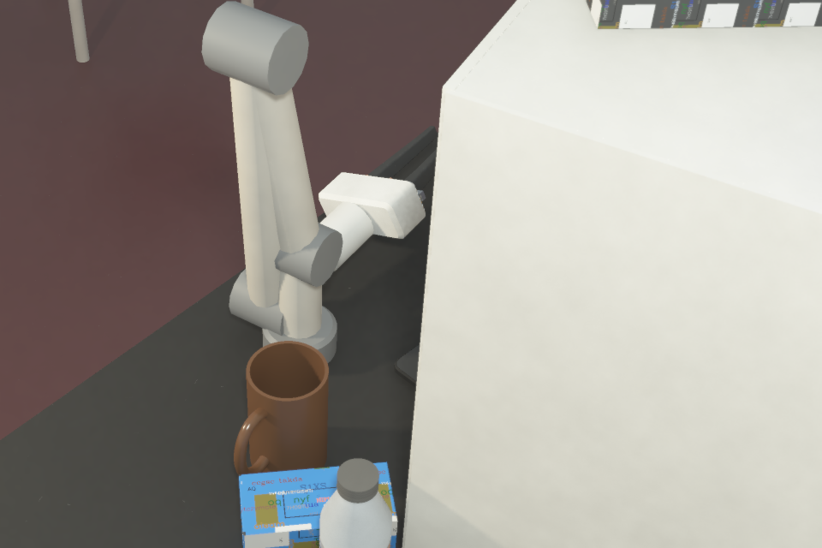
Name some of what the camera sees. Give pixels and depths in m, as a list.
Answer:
- bottle (356, 509): 0.901 m

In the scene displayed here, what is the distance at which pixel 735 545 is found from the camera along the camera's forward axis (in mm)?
796

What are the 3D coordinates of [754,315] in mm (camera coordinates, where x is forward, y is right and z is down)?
(679, 184, 22)

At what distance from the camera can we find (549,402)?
79.3 centimetres

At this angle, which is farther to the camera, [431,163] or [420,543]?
[431,163]

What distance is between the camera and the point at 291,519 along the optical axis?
982 mm

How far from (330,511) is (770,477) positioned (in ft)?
1.06

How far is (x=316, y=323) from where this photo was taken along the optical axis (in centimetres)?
117.7

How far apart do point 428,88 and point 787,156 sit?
2.16m

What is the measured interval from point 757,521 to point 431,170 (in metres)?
0.61

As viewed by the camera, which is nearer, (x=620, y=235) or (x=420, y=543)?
(x=620, y=235)

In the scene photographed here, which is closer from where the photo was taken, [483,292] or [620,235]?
[620,235]

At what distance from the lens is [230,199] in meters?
2.47

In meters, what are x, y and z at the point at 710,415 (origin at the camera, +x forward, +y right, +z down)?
(0.738, 0.174, 0.083)

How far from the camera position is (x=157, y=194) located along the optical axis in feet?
8.09

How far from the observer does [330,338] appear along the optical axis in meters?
1.19

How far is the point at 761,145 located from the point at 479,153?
0.15 meters

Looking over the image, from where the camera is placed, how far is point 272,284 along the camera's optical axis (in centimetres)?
114.3
